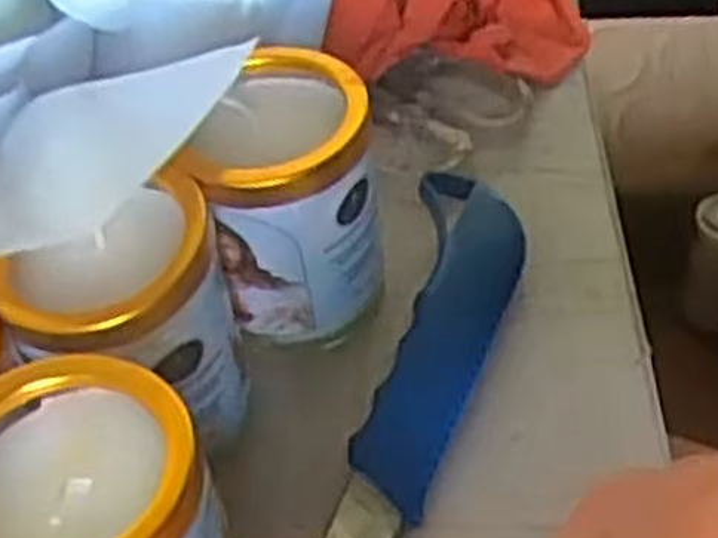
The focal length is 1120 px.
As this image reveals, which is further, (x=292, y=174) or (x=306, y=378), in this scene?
(x=306, y=378)

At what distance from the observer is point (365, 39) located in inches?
16.97

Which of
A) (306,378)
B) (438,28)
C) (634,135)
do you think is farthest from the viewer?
(634,135)

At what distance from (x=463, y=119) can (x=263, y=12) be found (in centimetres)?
8.3

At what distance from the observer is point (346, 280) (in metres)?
0.34

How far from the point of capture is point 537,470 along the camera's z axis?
0.33 m

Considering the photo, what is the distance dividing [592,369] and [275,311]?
10.1cm

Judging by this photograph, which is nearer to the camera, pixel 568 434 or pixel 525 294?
pixel 568 434

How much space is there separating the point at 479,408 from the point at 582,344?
44 millimetres

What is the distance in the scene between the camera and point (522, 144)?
41.4 cm

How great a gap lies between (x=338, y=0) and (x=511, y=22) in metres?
0.08

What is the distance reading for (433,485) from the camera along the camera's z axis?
318 millimetres

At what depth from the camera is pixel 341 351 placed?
362mm

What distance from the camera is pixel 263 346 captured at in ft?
1.17

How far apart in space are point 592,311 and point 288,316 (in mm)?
101

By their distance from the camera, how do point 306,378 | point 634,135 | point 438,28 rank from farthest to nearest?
point 634,135, point 438,28, point 306,378

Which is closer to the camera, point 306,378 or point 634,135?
point 306,378

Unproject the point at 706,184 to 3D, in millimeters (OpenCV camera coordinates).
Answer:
(322, -78, 1038)

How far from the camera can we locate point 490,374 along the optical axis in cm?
34.5

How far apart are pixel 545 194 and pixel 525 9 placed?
0.10 m

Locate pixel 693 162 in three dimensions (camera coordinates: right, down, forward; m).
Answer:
(0.307, -0.098, 1.032)

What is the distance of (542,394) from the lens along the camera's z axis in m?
0.34

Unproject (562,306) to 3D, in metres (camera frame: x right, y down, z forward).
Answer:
(0.067, 0.012, 0.367)
